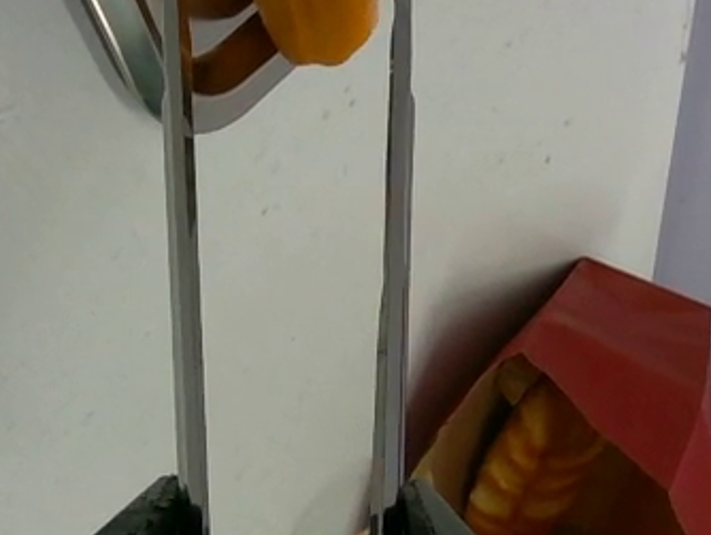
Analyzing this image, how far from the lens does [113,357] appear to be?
294mm

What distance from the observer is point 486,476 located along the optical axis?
0.693m

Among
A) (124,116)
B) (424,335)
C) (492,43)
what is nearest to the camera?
(124,116)

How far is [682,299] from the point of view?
664 mm

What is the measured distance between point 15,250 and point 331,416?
0.248 m

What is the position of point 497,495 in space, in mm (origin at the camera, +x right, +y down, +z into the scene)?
(121, 195, 698)

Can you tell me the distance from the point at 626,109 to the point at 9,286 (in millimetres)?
504

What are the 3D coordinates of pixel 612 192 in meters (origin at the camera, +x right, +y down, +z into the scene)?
(0.211, -0.060, 0.691)

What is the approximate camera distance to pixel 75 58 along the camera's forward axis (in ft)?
0.760

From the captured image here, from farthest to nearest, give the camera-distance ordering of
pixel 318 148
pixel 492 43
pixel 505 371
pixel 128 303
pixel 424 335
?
pixel 505 371
pixel 424 335
pixel 492 43
pixel 318 148
pixel 128 303

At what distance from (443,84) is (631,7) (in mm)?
214

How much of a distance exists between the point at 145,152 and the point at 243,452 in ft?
0.598

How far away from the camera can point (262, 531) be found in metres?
0.450

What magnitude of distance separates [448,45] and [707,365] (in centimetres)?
32.6

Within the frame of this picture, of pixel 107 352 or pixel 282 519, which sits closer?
pixel 107 352

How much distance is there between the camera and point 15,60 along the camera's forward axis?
0.218 m

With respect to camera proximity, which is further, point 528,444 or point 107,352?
point 528,444

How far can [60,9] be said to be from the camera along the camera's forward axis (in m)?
0.222

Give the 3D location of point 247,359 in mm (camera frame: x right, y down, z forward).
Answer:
(-47, 41, 365)

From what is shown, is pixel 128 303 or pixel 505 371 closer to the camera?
pixel 128 303

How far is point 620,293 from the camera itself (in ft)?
2.103

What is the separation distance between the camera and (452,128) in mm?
423

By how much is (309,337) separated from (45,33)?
0.210m
